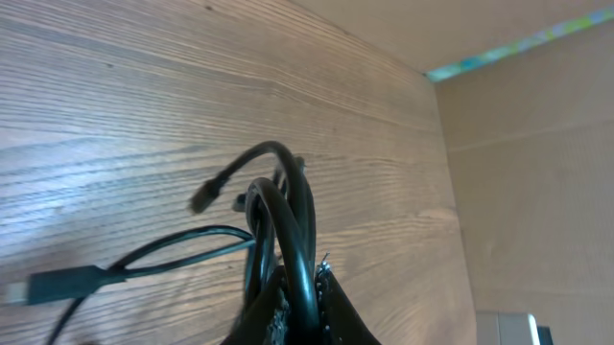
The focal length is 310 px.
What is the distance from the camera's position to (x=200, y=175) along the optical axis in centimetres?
33.7

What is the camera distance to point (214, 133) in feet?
1.18

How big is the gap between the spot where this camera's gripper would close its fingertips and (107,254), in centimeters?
24.2

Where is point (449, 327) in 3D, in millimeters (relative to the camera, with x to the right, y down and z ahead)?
(327, 358, 716)

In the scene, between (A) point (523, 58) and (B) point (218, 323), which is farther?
(A) point (523, 58)

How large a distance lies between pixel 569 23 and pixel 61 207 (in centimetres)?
97.5

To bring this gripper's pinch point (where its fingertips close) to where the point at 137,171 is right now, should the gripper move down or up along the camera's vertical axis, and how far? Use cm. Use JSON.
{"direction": "up", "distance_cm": 3.5}

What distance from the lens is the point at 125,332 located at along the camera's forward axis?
0.862 ft

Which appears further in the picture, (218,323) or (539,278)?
(539,278)

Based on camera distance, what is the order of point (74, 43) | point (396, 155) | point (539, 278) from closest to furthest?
point (74, 43)
point (396, 155)
point (539, 278)

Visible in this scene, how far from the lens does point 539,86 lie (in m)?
0.75

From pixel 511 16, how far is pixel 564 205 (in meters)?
0.44

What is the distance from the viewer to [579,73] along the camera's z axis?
0.70 m

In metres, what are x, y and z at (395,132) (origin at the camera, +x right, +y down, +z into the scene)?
(0.193, -0.089, 0.688)

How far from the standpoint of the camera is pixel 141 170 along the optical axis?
0.29 m

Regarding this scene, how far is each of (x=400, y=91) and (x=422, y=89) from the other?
0.14 m

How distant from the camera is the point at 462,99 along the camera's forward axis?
0.87m

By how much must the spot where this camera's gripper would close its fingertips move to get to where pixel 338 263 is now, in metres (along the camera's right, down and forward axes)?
(0.047, 0.104, 0.381)

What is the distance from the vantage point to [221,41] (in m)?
0.39

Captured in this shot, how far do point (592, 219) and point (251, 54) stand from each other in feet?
2.61

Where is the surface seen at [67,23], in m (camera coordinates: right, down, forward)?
(-0.212, -0.132, 0.272)

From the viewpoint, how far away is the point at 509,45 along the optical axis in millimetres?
774

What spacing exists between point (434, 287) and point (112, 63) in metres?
0.71

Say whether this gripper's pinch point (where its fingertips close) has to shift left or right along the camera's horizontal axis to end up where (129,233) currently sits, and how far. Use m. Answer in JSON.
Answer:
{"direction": "left", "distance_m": 0.160}

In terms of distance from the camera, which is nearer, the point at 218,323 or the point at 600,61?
the point at 218,323

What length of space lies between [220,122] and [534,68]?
787 mm

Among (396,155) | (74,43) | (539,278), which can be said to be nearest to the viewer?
(74,43)
